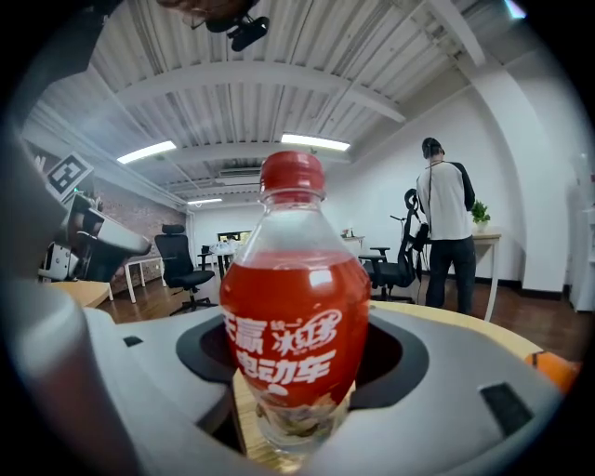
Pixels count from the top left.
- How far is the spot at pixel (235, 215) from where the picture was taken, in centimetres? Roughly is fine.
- 479cm
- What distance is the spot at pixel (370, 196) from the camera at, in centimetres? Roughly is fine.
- 275cm
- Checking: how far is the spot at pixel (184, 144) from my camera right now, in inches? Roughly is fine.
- 78in
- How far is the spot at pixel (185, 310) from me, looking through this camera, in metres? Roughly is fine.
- 1.30m
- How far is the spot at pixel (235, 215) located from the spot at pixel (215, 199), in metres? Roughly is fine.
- 0.94m
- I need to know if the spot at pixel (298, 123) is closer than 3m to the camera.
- yes
